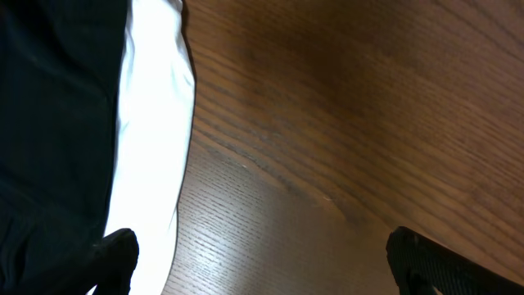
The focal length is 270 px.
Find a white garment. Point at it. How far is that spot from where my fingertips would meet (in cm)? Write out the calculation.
Where the fingertips would meet: at (261, 242), depth: about 9.5 cm
White garment: at (157, 82), depth: about 21.9 cm
Forward = object depth - fingertip depth = 21.9 - 9.5 = 12.4 cm
Right of the fingertips: about -8.7 cm
Down from the fingertips: about -8.8 cm
Distance = sqrt(forward^2 + right^2 + down^2) = sqrt(12.4^2 + (-8.7)^2 + (-8.8)^2) = 17.5 cm
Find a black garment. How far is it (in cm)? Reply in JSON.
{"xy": [60, 34], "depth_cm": 20.3}
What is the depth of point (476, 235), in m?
0.24
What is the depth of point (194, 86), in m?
0.23
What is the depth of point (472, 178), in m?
0.24
